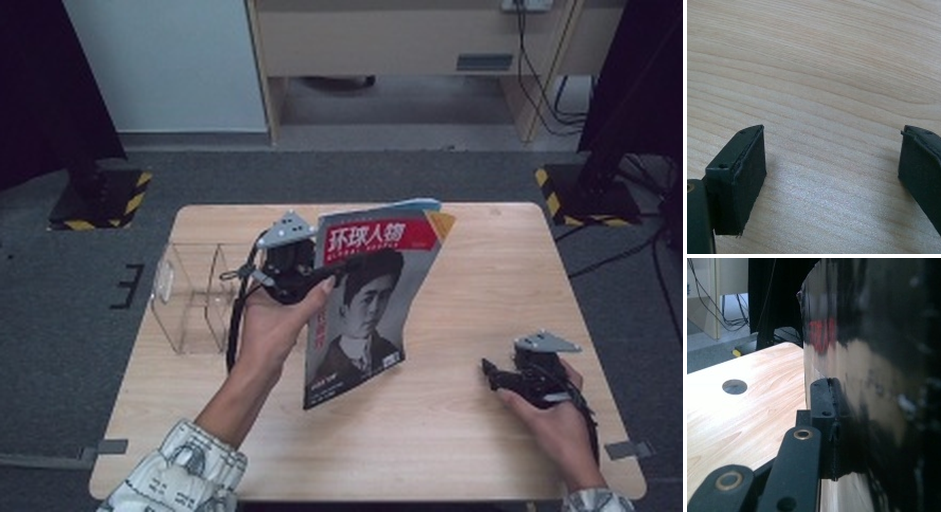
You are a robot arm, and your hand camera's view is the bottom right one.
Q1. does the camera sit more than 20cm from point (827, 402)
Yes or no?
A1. no

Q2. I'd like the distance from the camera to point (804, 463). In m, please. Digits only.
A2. 0.063

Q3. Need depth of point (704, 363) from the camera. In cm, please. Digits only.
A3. 142.1

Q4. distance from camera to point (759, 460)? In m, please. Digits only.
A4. 0.350

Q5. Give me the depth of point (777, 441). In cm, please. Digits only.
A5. 38.6

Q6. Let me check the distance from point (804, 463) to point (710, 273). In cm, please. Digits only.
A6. 165.1

